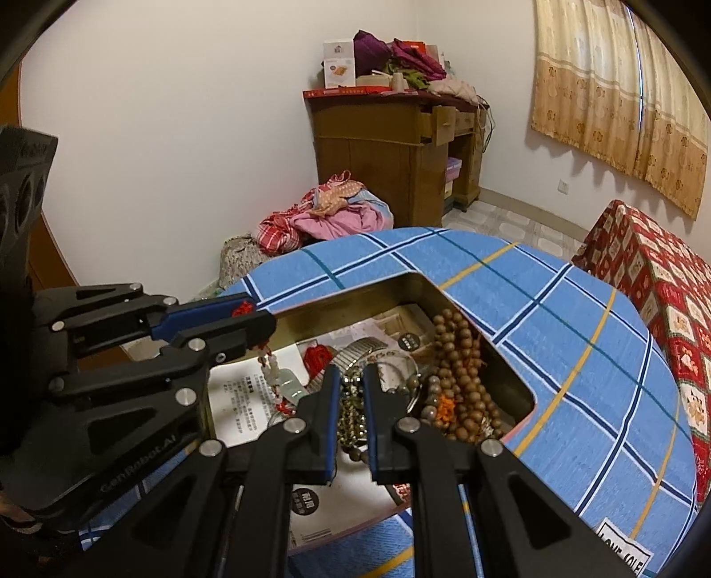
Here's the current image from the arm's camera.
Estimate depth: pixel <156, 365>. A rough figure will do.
3 inches
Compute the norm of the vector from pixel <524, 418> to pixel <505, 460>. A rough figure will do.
4 inches
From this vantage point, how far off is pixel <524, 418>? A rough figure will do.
5 inches
